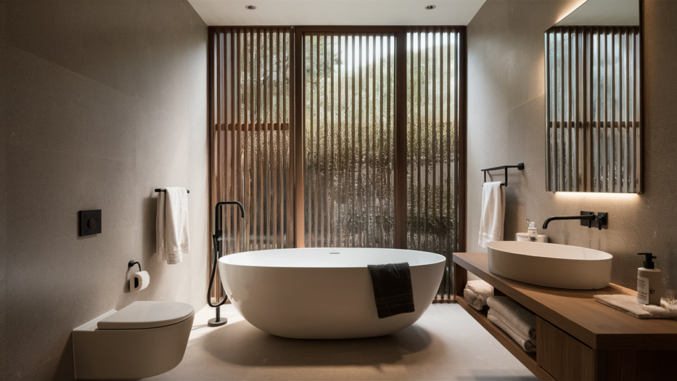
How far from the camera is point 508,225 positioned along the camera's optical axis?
2.86 metres

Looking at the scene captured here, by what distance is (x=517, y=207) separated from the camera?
2715mm

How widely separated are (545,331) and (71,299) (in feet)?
7.22

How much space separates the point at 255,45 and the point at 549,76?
2.71 m

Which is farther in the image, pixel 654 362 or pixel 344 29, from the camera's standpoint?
pixel 344 29

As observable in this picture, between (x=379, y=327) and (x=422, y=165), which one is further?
(x=422, y=165)

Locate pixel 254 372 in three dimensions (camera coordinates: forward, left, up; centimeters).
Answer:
(229, 53, -115)

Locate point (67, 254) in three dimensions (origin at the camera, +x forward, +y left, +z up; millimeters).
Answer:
(1830, 1366, -325)

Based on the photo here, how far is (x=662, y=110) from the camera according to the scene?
149 cm

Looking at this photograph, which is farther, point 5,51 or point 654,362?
point 5,51

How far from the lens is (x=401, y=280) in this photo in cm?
249

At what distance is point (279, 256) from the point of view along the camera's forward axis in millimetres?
3363

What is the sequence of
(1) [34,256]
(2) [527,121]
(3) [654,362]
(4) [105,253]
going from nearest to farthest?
(3) [654,362], (1) [34,256], (4) [105,253], (2) [527,121]

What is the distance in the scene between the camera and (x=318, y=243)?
3.66m

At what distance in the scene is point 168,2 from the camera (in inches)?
112

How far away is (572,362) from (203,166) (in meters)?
3.24

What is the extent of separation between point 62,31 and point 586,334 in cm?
255

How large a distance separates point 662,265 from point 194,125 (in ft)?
11.0

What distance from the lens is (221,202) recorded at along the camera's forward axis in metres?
3.19

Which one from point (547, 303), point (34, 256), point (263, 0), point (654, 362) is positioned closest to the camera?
point (654, 362)

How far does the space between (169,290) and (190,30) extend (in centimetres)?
226

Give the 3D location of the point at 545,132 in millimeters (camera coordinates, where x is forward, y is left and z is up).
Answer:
(2303, -1311, 367)

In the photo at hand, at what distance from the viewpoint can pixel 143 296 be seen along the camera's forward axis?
2.52 m
